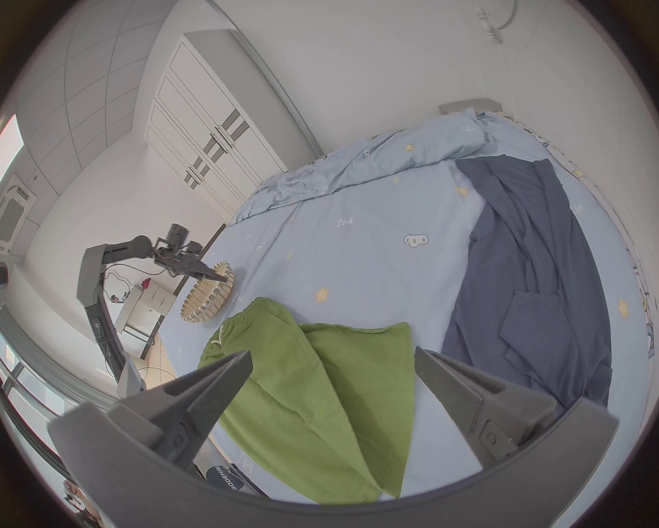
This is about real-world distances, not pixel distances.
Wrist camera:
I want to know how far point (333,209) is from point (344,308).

0.384 m

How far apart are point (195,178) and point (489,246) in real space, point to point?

2.595 m

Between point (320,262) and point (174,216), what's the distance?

3.172 m

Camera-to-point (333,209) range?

0.606 m

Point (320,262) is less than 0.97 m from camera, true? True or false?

true

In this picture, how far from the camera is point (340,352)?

0.274 m

